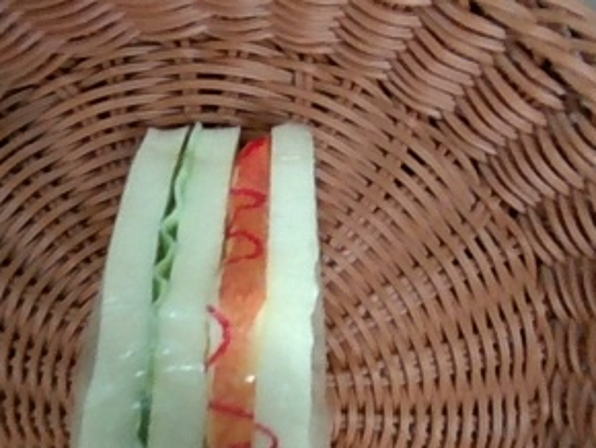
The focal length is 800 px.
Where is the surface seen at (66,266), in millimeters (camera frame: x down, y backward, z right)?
(13, -239, -71)

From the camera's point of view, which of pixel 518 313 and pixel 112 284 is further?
pixel 518 313

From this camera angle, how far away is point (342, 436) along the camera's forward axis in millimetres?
253

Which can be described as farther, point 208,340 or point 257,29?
point 257,29

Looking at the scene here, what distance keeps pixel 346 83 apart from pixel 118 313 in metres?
0.096

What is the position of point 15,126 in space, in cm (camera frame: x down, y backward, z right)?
(-2.9, -22.9, -8.4)

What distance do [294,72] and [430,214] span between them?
5.8 cm

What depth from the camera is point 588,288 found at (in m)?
0.238

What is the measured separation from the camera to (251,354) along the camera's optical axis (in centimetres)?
17.8

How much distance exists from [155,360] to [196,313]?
1.5 centimetres

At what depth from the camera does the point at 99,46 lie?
22.2cm

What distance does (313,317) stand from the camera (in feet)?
0.619

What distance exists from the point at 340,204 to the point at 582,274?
0.071 metres

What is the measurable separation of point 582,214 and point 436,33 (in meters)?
0.064

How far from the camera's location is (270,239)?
196 millimetres

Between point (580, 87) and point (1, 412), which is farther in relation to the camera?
point (1, 412)

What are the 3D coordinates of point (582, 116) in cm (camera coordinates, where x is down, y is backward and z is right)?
(-2.7, -21.5, 7.1)

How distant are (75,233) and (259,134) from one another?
0.213 feet

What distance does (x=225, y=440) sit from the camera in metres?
0.166

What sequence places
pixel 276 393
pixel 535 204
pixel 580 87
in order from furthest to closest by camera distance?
1. pixel 535 204
2. pixel 580 87
3. pixel 276 393

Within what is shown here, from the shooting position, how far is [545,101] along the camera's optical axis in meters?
0.217

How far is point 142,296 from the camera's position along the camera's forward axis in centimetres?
18.8

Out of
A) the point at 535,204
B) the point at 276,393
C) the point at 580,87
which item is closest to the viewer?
the point at 276,393
